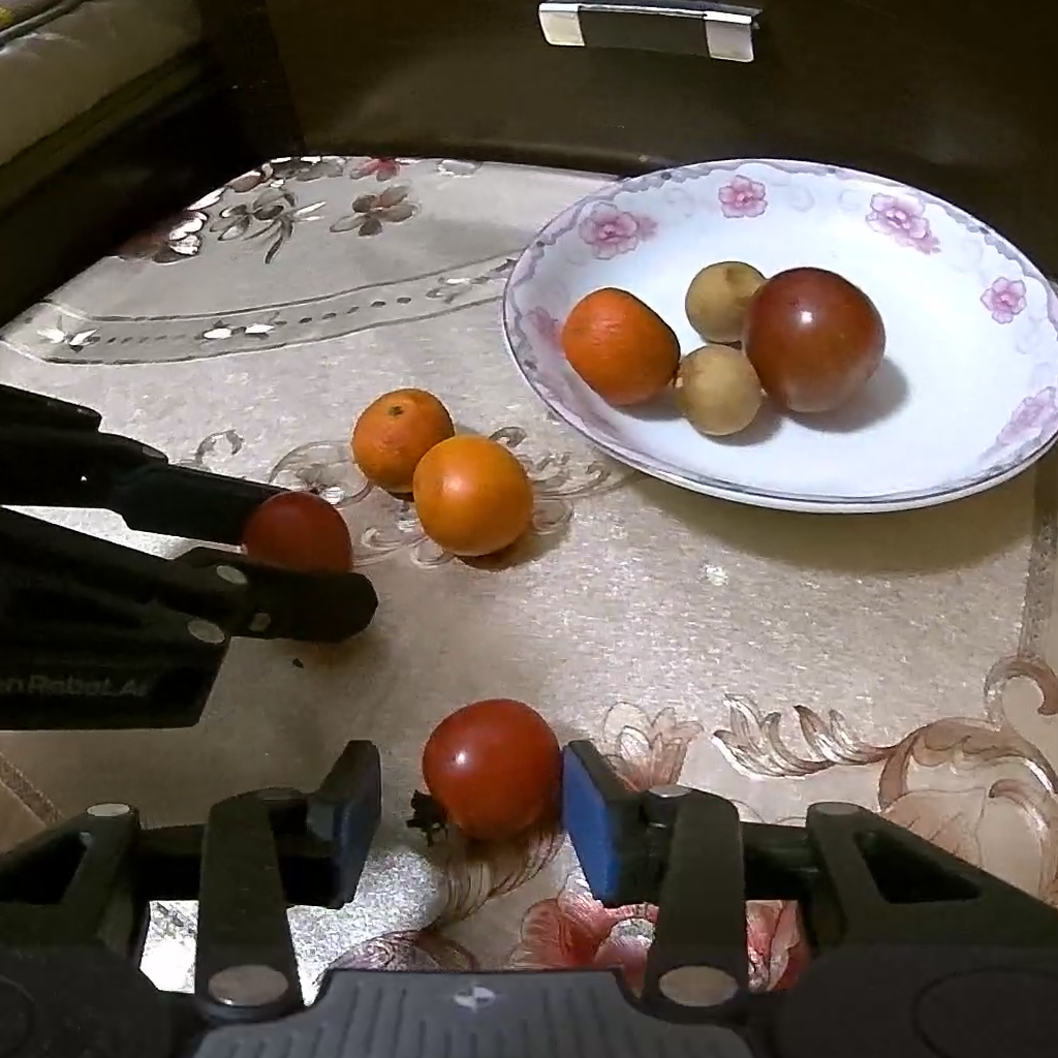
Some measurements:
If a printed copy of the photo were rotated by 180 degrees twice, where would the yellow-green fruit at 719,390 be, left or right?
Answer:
right
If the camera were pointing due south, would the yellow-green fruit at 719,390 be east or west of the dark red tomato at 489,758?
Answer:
west
